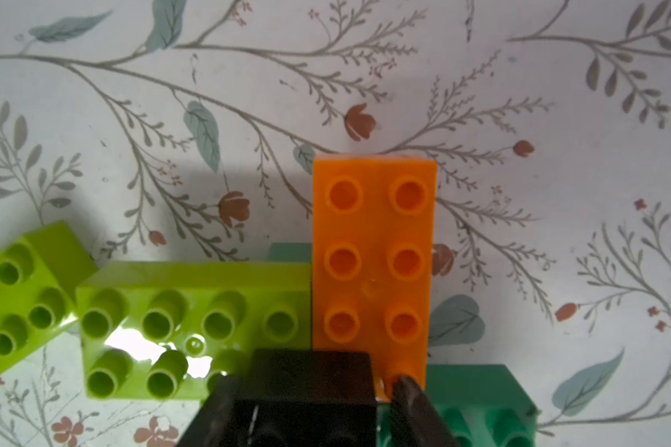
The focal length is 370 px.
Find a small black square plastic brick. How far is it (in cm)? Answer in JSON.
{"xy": [305, 399], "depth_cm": 8.0}
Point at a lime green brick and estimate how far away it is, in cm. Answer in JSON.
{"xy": [7, 308], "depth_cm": 12.2}
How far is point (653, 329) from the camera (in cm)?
14.2
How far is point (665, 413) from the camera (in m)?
0.148
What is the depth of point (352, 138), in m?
0.132
